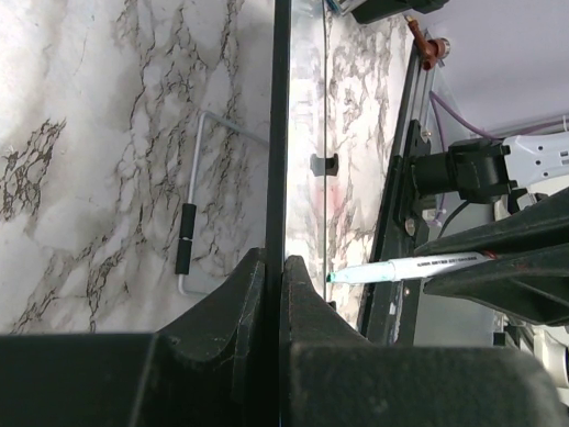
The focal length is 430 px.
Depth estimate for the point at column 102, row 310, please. ~27.1 cm
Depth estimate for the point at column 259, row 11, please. ~42.0 cm
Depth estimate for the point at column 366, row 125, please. ~57.4 cm
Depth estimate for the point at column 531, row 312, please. ~21.9 cm
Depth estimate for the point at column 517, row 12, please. ~73.4 cm
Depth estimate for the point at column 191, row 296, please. ~32.4 cm
